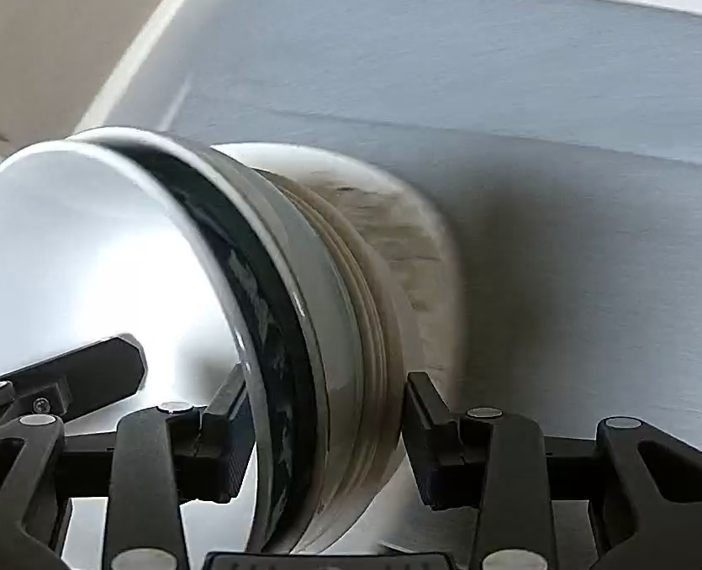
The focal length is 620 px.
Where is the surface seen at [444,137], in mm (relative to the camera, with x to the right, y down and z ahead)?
(48, -75, 317)

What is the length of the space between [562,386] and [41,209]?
0.206 metres

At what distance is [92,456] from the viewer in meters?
0.087

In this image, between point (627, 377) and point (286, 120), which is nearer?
point (627, 377)

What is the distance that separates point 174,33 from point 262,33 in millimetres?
57

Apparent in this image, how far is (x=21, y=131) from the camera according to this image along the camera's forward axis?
0.308 meters

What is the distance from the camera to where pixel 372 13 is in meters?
0.358

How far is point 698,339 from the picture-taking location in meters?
0.239

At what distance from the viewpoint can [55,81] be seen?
317 mm

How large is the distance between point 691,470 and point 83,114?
1.176 feet

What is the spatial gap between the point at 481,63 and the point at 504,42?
19 millimetres

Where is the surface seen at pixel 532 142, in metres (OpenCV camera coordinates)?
(0.090, -0.069, 0.299)

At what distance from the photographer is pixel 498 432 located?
95 mm

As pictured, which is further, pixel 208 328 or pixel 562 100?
pixel 562 100

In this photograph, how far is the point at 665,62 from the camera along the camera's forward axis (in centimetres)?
28.8

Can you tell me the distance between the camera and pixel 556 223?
28.0 centimetres

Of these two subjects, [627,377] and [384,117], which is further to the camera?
[384,117]

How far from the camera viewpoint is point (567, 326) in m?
0.261

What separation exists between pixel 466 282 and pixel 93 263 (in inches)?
6.77

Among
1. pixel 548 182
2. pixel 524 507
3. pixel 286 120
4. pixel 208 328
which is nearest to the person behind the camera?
pixel 524 507

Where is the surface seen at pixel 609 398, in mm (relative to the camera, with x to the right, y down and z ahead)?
(106, 48, 245)

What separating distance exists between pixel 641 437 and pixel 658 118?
243mm

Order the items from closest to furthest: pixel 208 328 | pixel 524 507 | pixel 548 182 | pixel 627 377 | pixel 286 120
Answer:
pixel 524 507 < pixel 208 328 < pixel 627 377 < pixel 548 182 < pixel 286 120
